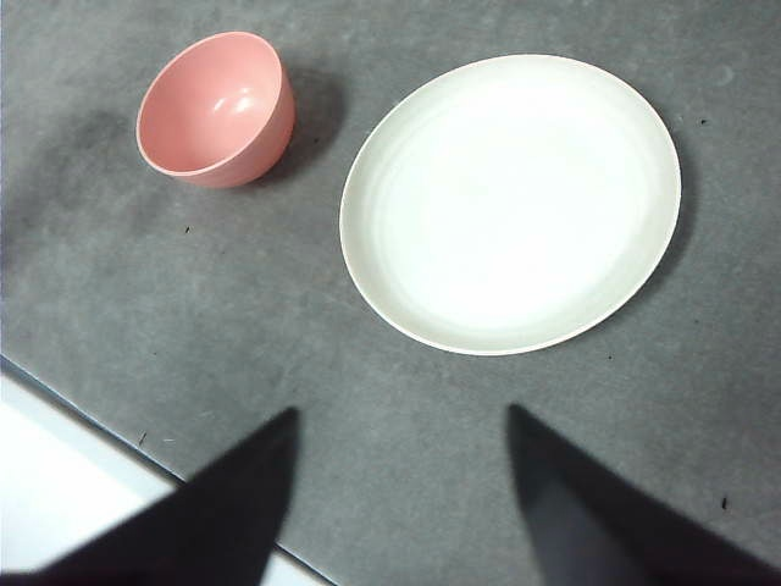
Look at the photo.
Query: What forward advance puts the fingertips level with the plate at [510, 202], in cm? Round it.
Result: 24 centimeters.
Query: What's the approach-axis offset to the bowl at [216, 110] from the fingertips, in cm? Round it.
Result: 37 centimeters.
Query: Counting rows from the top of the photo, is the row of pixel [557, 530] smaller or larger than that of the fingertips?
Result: Larger.
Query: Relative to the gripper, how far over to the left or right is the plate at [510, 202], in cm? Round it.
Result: Right 7 centimeters.
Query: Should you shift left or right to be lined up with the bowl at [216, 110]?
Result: Left.
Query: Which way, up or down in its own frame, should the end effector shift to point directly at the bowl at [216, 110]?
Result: Up.
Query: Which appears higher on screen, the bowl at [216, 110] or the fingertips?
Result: The bowl at [216, 110].
